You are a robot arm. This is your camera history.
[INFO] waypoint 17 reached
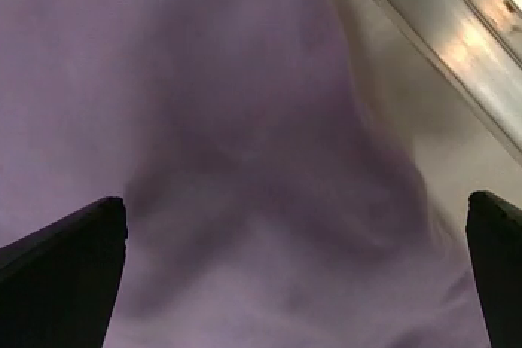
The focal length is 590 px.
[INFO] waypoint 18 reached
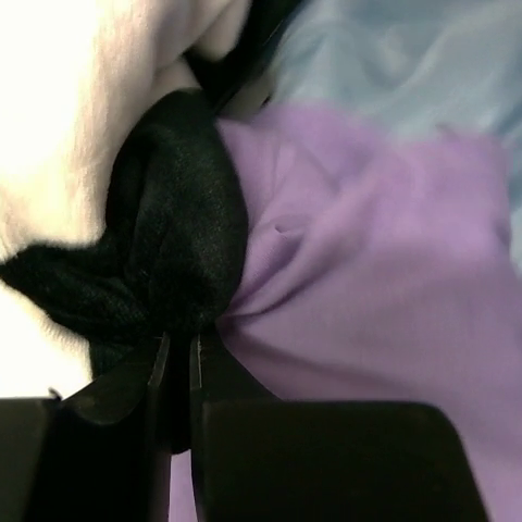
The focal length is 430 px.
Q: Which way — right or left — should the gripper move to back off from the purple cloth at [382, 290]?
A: left
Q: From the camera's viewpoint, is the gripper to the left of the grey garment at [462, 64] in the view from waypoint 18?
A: yep
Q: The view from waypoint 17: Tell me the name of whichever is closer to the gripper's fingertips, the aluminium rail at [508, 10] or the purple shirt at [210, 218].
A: the purple shirt
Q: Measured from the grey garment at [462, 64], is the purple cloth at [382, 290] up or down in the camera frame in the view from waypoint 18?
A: down
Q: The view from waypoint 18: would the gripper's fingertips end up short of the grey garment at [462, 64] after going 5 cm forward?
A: yep
